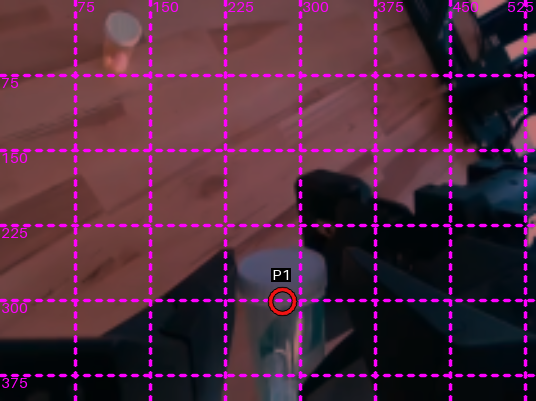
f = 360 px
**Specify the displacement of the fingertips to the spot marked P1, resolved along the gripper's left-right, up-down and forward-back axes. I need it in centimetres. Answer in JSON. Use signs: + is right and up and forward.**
{"right_cm": -0.4, "up_cm": -1.1, "forward_cm": -0.5}

